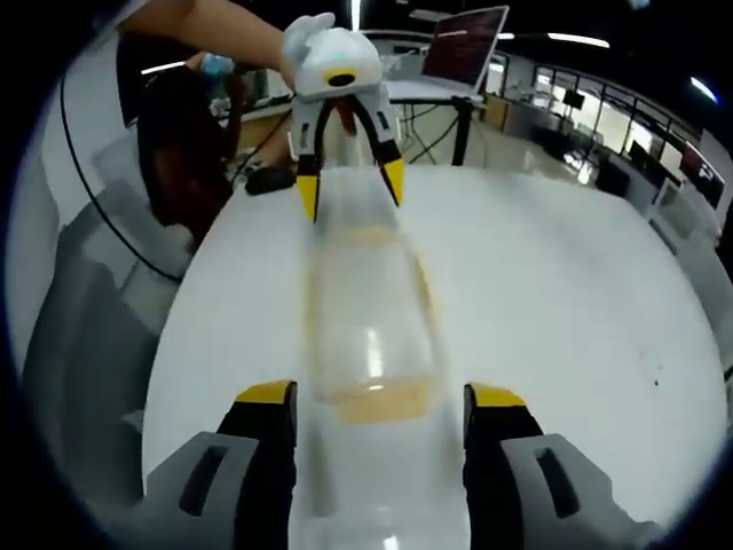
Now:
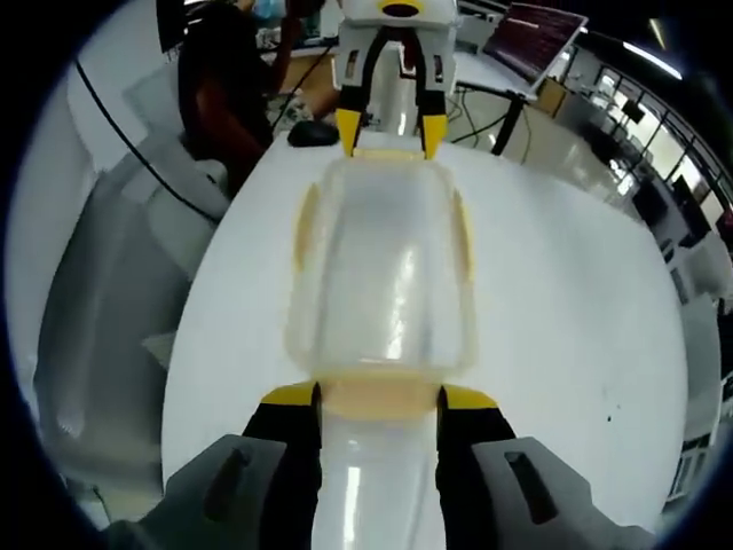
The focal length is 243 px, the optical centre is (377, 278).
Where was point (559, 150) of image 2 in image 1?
[516, 160]
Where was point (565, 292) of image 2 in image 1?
[568, 273]
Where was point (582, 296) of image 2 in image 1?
[586, 272]
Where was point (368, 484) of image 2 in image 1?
out of view
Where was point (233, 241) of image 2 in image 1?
[196, 295]
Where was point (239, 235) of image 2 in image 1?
[203, 288]
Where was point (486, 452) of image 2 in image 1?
on the gripper
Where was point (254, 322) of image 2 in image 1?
[225, 380]
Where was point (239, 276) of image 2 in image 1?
[205, 331]
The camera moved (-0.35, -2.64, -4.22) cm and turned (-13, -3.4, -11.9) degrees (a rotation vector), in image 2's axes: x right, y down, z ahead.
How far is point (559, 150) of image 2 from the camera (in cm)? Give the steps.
In image 1: (516, 160)
Lens distortion: too large to triangulate
Estimated depth ≈ 212.5 cm
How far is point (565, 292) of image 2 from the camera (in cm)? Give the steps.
In image 1: (568, 273)
Lens distortion: too large to triangulate
Estimated depth ≈ 26.9 cm
